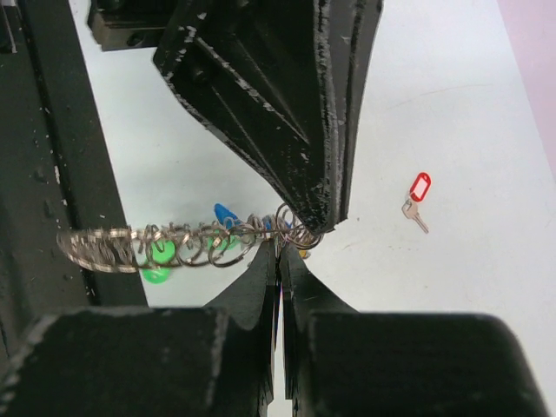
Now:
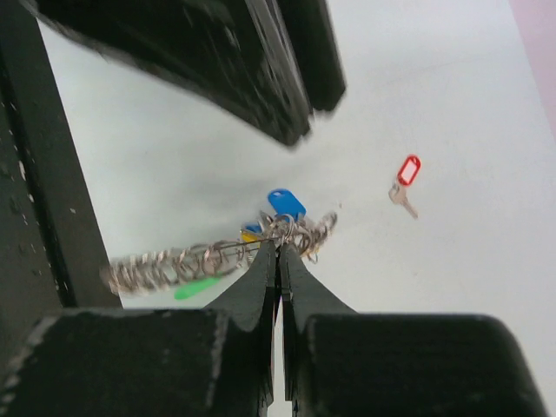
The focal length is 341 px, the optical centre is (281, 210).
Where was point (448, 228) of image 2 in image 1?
[456, 243]
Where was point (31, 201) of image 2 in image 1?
[65, 205]
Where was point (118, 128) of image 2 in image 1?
[150, 136]
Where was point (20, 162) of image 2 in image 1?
[55, 167]
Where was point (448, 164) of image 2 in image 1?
[455, 182]
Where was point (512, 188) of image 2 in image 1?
[513, 207]
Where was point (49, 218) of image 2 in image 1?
[81, 223]
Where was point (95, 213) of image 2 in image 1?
[126, 219]
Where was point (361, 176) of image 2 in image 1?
[377, 191]
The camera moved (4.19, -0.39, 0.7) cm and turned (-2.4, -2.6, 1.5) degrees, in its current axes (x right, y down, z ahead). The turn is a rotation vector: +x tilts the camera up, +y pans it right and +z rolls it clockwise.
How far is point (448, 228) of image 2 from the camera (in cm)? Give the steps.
Match in image 1: (456, 243)
Lens distortion: small
With the camera's turn undone = (456, 243) rotated by (2.4, 2.6, -1.5) degrees = (476, 224)
Parallax in x = 476 - 448 = 28 px
Pixels from centre = 476 - 281 = 195 px
Depth = (focal length * move right - pixels from centre * move ahead) / parallax = (341 * 4.19 - 195 * 0.7) / 28 = (1428.79 - 136.5) / 28 = 1292.29 / 28 = 46.2 cm
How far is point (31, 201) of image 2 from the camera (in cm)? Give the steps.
Match in image 1: (65, 205)
Lens distortion: small
With the camera's turn undone = (65, 205) rotated by (2.4, 2.6, -1.5) degrees = (86, 196)
Parallax in x = 86 - 31 = 55 px
Pixels from centre = 86 - 281 = -195 px
Depth = (focal length * move right - pixels from centre * move ahead) / parallax = (341 * 4.19 - (-195) * 0.7) / 55 = (1428.79 - (-136.5)) / 55 = 1565.29 / 55 = 28.5 cm
